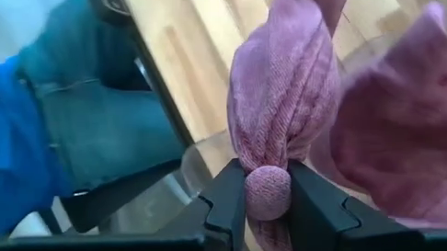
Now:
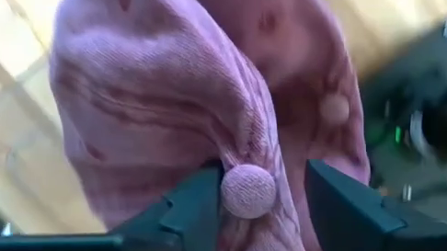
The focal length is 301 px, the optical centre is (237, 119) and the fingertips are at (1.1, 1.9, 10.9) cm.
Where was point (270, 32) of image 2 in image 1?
[444, 86]
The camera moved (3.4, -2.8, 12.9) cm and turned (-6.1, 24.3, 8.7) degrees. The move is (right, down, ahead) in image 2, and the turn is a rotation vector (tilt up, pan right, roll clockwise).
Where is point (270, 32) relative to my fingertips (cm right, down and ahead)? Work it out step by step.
Same point in image 1: (444, 86)
Lens distortion: too large to triangulate
Depth ~ 13.0 cm
Right of the camera = (x - centre x) * depth / focal length = (270 - 237) * 13.0 / 301 = 1.4 cm
Down from the camera = (y - centre y) * depth / focal length = (32 - 119) * 13.0 / 301 = -3.8 cm
From the fingertips = (right, down, depth) - fingertips = (1.4, -3.8, 13.0) - (1.1, 1.9, 10.9) = (0.3, -5.7, 2.1) cm
If I closed now, would that point be between the fingertips? no
